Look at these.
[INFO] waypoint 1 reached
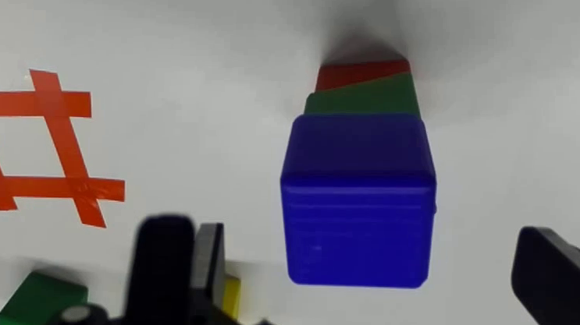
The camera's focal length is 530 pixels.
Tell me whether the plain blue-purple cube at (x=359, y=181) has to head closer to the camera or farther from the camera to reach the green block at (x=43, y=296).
farther

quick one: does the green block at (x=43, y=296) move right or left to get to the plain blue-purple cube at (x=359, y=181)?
right

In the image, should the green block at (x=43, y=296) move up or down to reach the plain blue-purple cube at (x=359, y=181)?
up

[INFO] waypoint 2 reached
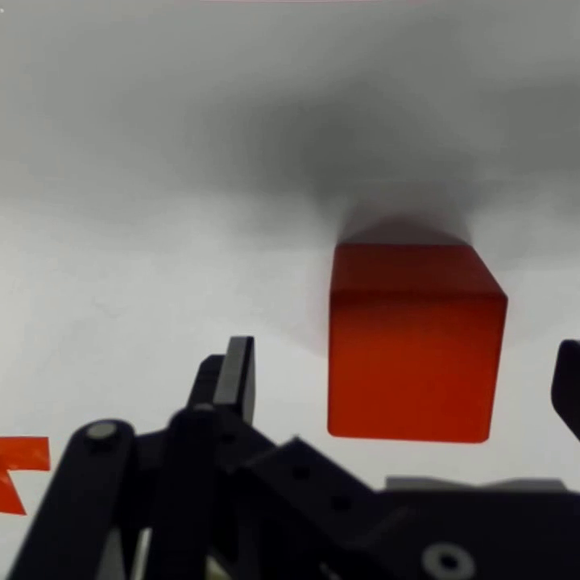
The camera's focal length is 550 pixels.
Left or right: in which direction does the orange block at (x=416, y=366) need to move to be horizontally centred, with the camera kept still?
left

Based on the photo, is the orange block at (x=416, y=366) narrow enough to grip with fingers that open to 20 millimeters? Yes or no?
no

